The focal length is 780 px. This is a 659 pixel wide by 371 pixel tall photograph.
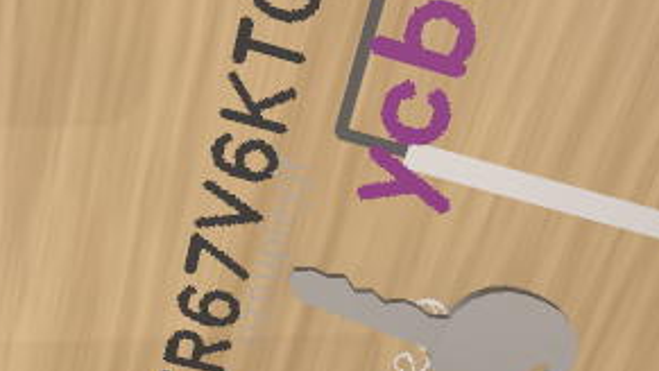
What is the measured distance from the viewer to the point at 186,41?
0.124 m

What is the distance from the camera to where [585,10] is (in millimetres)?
122

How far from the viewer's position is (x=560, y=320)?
13.4 cm

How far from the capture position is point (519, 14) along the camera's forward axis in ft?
0.403

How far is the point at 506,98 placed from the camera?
0.414 feet

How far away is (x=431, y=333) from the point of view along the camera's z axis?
0.135m

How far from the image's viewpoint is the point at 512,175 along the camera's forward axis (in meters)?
0.130

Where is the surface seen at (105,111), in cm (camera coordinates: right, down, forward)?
(-3.6, -1.2, 12.7)

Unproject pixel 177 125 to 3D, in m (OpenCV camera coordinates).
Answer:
(-0.024, -0.009, 0.128)

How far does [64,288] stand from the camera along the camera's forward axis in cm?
13.6

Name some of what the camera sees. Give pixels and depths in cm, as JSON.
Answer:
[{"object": "key", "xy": [465, 340], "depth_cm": 13.5}]

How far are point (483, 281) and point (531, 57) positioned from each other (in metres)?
0.039
